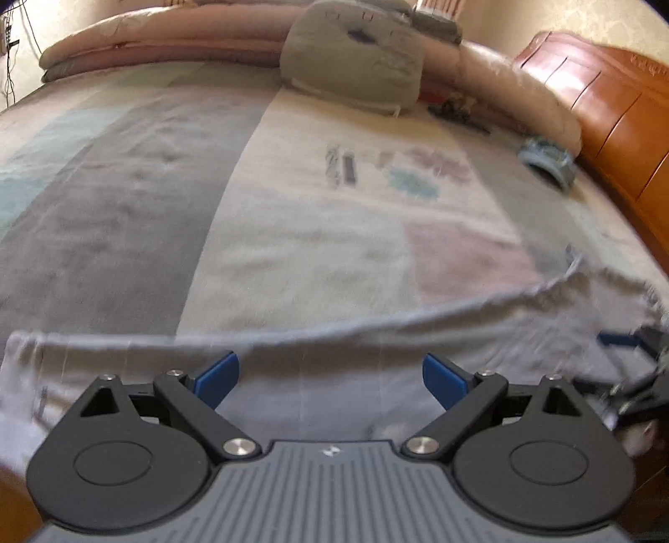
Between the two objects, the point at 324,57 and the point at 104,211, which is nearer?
the point at 104,211

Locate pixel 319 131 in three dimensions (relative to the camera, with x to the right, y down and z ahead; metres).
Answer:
(-0.017, -0.216, 0.412)

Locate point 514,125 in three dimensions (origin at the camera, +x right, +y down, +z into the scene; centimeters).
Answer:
(58.4, -49.9, 77.4)

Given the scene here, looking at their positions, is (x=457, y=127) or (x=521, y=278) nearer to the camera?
(x=521, y=278)

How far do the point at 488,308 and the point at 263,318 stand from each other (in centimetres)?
17.6

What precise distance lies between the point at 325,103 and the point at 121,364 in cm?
52.9

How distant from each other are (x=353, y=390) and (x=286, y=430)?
0.151 feet

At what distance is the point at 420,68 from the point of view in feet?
1.814

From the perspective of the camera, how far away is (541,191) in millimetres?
494

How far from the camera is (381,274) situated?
247 millimetres

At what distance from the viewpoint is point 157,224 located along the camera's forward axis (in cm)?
22.9

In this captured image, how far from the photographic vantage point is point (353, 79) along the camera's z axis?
1.663ft

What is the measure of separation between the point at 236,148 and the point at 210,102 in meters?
0.197

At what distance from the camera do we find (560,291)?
0.904 feet

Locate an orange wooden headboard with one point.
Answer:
(606,109)

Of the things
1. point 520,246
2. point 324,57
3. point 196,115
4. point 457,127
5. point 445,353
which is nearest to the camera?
point 445,353

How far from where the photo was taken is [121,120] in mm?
353

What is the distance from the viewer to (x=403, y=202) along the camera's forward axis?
0.329 meters
